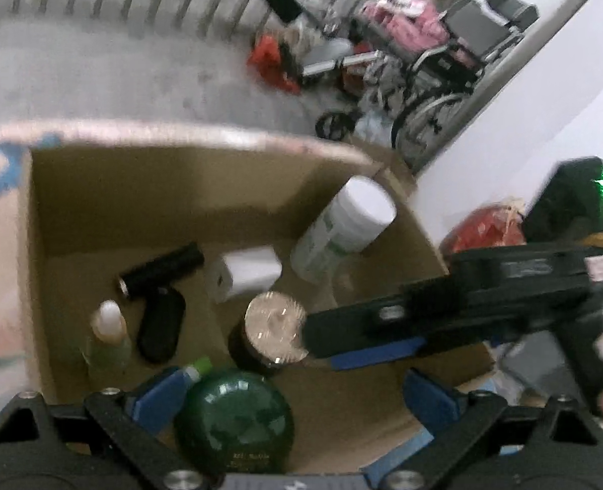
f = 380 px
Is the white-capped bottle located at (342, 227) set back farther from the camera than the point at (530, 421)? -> yes
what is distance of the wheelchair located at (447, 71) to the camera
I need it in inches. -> roughly 56.8 inches
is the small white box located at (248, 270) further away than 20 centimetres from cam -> yes
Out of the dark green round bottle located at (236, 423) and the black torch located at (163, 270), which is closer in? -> the dark green round bottle
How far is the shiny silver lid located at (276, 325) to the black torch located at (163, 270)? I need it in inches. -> roughly 4.2 inches
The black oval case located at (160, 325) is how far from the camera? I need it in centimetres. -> roughly 28.2 centimetres
